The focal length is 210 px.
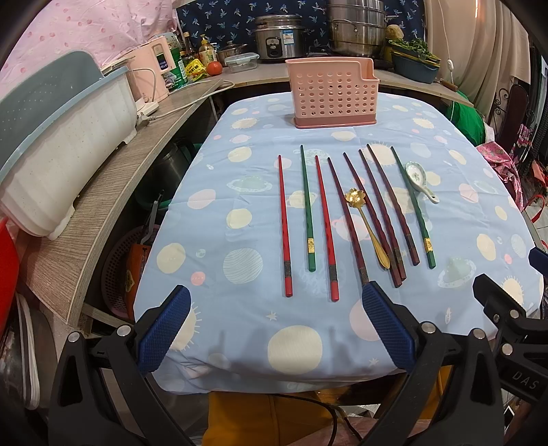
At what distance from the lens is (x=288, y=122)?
433 millimetres

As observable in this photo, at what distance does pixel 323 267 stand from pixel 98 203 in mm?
356

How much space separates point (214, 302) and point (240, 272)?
0.045 meters

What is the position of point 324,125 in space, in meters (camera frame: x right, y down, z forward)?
(0.104, -0.205, 0.401)

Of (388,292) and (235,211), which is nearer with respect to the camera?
(388,292)

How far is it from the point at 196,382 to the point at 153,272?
6.24 inches

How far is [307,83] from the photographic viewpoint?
1.090 feet

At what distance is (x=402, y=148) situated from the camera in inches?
12.96

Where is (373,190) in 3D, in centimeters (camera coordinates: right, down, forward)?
(14.2, -4.6, 27.9)

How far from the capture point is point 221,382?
0.624ft

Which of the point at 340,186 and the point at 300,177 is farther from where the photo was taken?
the point at 300,177

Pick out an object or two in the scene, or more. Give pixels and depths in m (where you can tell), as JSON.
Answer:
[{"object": "pink perforated utensil holder", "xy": [332, 94], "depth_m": 0.346}, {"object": "blue patterned tablecloth", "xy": [239, 329], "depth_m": 0.194}, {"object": "gold flower spoon", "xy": [368, 226], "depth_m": 0.245}, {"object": "pink appliance", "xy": [144, 61]}, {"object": "wooden counter", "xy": [102, 191], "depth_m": 0.276}, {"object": "white ceramic spoon", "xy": [419, 180], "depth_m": 0.276}]

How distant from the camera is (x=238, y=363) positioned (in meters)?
0.173

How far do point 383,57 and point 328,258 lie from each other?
101.0 cm

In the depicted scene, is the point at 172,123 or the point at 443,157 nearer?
the point at 443,157

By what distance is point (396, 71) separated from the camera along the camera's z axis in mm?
637

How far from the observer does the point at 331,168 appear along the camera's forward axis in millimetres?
317

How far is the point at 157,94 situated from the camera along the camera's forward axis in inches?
21.75
